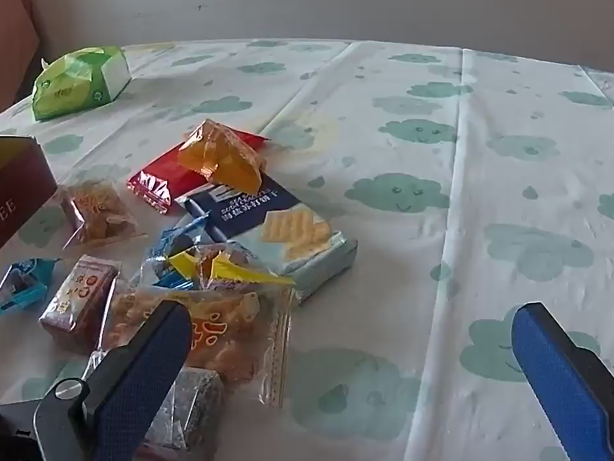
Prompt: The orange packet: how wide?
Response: 0.034 meters.

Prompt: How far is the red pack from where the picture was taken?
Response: 0.273 meters.

